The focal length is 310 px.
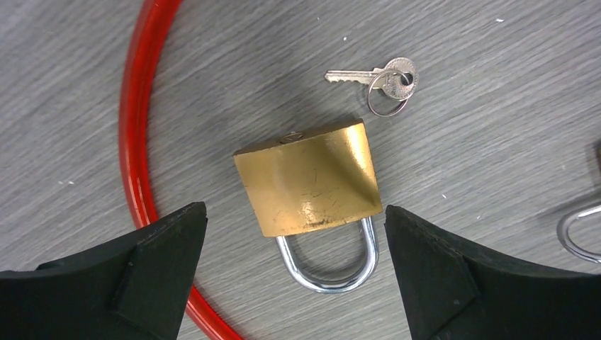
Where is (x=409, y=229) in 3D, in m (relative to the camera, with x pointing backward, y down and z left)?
(-0.116, 0.022, -0.041)

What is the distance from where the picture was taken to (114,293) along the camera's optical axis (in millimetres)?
75

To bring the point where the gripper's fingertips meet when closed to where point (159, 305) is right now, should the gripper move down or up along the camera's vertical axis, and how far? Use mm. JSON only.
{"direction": "down", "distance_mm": 26}

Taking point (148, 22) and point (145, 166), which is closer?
point (148, 22)

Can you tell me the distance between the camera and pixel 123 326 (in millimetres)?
80

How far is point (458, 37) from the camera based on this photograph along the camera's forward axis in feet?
0.461

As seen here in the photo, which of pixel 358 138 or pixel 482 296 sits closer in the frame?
pixel 482 296

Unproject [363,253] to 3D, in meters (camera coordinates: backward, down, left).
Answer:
(-0.186, 0.050, -0.038)

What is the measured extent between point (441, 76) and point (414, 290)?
0.100 meters

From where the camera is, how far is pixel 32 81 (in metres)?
0.160

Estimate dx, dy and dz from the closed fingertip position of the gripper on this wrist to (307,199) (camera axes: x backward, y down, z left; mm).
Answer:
(-6, -4, -7)

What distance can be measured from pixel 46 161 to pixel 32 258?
0.248 feet

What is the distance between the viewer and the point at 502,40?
14.0 cm

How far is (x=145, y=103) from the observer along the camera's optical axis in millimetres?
155

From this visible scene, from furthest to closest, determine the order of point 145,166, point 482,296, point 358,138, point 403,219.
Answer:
point 145,166, point 358,138, point 403,219, point 482,296

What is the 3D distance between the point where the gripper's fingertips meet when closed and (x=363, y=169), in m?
0.039

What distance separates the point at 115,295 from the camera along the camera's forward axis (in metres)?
0.076

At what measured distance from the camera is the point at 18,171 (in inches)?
7.07

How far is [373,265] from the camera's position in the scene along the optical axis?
0.577 feet

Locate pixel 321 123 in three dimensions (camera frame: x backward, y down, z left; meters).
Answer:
(-0.159, -0.024, -0.011)

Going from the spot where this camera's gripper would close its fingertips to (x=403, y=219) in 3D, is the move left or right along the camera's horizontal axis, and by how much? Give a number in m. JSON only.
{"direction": "right", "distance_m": 0.045}

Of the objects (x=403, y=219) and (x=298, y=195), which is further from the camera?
(x=298, y=195)

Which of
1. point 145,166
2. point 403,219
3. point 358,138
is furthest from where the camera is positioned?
point 145,166

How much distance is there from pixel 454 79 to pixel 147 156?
0.166 meters

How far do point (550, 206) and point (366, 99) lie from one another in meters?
0.120

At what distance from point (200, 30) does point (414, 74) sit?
10.4 centimetres

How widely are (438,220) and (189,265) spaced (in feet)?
0.442
